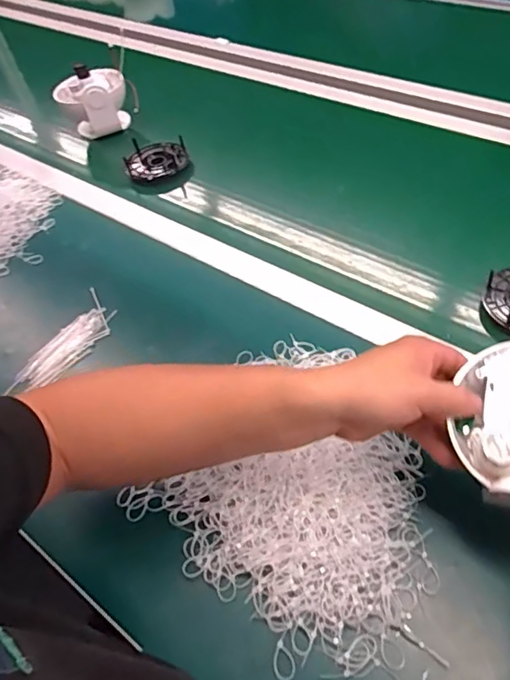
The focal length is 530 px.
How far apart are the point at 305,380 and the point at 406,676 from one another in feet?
0.725

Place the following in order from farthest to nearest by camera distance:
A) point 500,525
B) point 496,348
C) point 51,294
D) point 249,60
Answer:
point 249,60 → point 51,294 → point 500,525 → point 496,348

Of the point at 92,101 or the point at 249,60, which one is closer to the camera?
the point at 92,101

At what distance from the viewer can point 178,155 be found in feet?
2.805

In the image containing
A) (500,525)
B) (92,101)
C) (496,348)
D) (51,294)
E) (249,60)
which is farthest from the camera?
(249,60)

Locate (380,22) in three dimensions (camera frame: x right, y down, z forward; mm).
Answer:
(330, -834, 1307)

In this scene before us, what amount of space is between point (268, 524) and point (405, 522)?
114 mm

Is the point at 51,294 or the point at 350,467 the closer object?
the point at 350,467

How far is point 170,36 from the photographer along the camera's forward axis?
118.9 centimetres

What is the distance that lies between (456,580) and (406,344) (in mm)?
195

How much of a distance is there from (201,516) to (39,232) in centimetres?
50.6

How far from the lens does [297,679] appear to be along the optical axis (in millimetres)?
403

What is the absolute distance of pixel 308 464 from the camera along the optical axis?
0.469m

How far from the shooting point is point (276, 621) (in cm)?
42.3

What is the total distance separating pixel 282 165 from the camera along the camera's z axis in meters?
1.015

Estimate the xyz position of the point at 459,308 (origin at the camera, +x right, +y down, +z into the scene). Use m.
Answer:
(0.371, -0.058, 0.916)

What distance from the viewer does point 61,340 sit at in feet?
2.135

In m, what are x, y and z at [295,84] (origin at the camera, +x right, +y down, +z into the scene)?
(0.082, -0.491, 0.985)

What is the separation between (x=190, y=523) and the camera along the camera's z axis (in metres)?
0.489

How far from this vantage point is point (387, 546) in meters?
0.432

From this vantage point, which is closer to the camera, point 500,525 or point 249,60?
point 500,525

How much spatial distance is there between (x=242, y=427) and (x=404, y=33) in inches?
51.07

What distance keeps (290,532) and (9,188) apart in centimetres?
70.4
